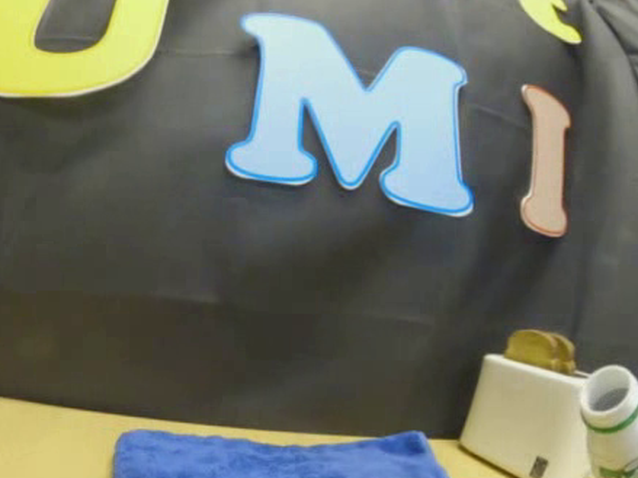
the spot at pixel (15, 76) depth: 53.8 cm
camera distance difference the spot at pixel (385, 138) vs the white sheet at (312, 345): white sheet not found
